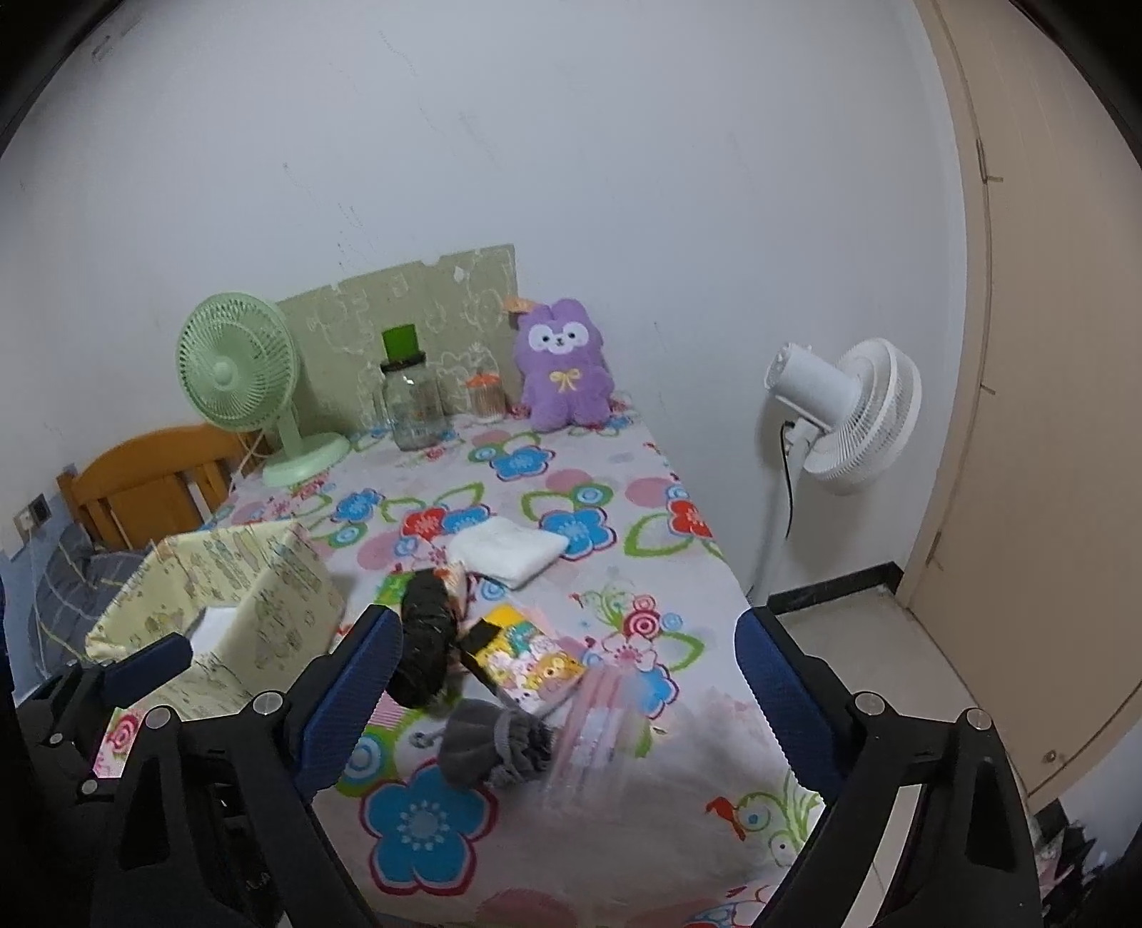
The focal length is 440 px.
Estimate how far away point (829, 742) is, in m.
0.060
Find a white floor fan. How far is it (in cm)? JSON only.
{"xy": [858, 407], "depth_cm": 58.5}
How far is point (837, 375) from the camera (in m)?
0.602
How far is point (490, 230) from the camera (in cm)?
61.8
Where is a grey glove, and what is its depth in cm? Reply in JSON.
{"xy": [493, 745], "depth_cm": 20.0}
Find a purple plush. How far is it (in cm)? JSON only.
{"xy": [569, 385], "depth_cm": 61.5}
